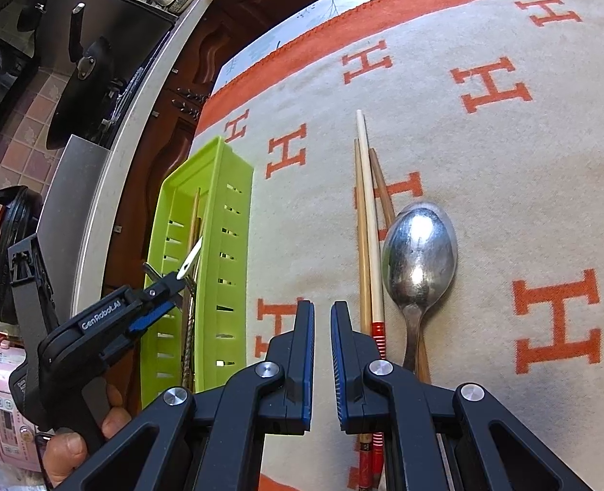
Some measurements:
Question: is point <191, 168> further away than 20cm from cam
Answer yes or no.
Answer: yes

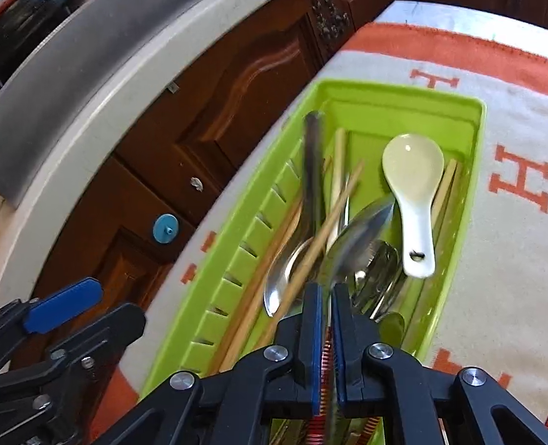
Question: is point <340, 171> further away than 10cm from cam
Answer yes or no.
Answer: yes

